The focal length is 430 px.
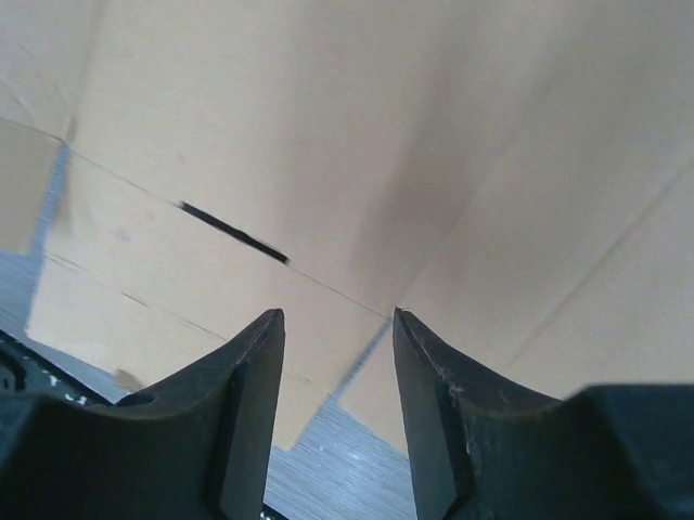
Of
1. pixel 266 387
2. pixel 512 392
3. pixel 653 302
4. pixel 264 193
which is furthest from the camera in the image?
pixel 264 193

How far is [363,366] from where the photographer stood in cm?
23.9

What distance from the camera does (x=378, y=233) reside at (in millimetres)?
217

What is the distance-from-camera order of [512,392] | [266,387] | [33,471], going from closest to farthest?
[33,471], [512,392], [266,387]

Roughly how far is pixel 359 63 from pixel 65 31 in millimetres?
195

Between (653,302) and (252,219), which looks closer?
(653,302)

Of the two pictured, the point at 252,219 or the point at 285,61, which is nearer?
the point at 285,61

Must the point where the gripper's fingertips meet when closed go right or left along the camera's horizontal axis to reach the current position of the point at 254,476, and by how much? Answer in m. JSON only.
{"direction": "left", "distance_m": 0.019}

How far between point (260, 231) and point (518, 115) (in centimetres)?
14.4

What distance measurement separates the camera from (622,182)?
173 millimetres

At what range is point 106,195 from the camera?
0.280 m

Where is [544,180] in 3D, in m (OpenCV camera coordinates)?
(0.088, -0.037, 0.183)

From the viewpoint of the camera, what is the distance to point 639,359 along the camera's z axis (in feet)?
0.612

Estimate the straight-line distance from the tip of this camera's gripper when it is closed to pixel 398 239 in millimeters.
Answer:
78

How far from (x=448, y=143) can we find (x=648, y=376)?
13.7 centimetres

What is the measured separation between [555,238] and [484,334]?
0.056 m

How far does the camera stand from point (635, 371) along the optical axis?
0.617 ft

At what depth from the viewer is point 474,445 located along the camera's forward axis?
0.192 feet

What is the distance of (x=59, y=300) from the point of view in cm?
32.5

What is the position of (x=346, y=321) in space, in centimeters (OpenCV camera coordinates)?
(0.3, 3.1, 23.6)

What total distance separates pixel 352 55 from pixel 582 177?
117 millimetres

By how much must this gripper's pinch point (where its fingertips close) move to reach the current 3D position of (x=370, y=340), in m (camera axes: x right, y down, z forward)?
(0.018, 0.024, 0.084)

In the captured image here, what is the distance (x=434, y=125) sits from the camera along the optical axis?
19.4 cm

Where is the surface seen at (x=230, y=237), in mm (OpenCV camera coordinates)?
(-65, -16, 251)

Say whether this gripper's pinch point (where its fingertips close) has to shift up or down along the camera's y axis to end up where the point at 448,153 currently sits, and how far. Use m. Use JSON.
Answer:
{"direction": "up", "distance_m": 0.069}

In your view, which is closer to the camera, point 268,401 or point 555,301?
point 268,401

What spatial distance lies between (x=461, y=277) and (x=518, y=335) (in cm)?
3.8
